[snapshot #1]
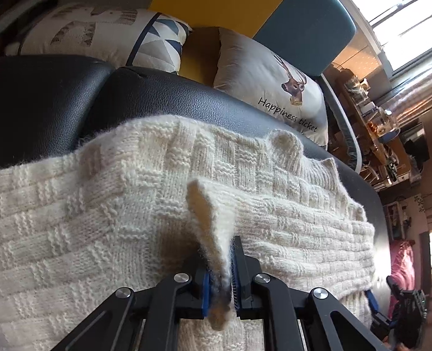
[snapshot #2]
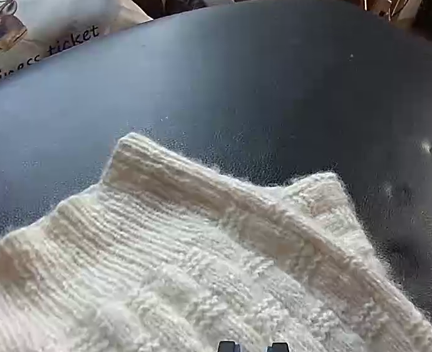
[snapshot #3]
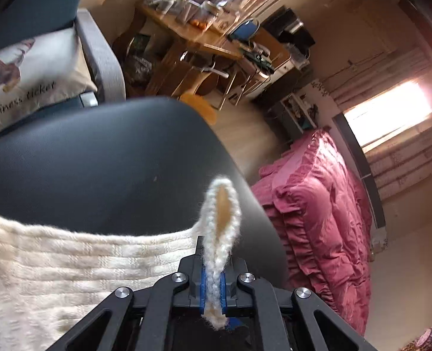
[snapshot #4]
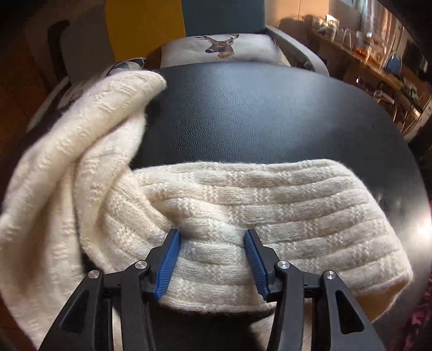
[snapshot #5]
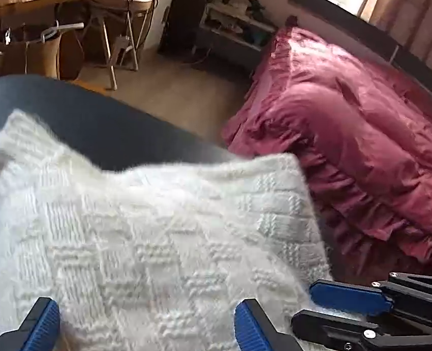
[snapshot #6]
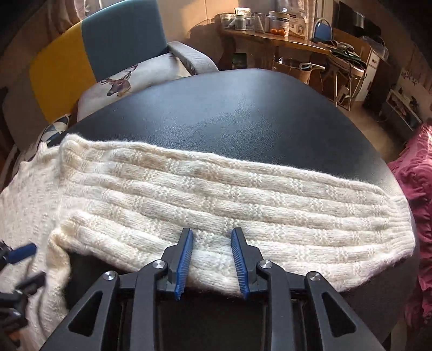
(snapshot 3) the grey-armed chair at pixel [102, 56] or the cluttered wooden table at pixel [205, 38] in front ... The grey-armed chair.
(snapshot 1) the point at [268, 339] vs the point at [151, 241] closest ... The point at [268, 339].
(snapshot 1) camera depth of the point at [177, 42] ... 40.3 centimeters.
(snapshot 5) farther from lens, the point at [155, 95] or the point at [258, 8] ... The point at [258, 8].
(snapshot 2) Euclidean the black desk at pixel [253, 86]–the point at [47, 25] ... 43.8 centimeters.
